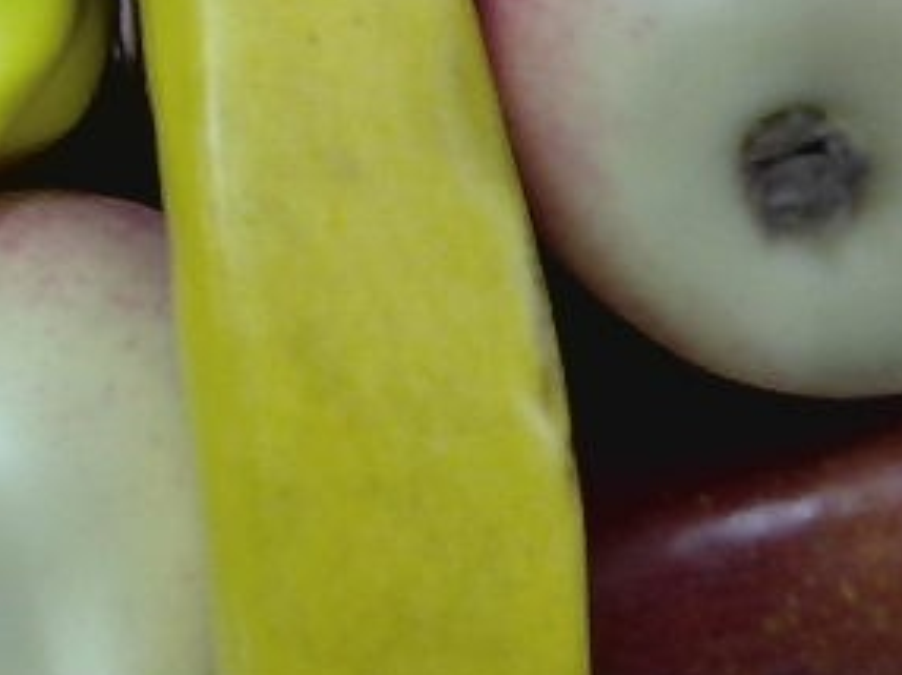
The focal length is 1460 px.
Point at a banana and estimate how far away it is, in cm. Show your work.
Pixel: (357, 288)
Edges: (178, 309), (539, 272)
Size in pixels = sqrt((539 - 178)**2 + (309 - 272)**2) = 363 px
Actual size ~ 3.4 cm
Depth = focal length * actual size / size in pixels = 1460 * 3.4 / 363 = 13.7 cm
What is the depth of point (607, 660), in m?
0.16
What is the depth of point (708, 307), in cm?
14.6
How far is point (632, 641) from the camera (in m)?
0.16
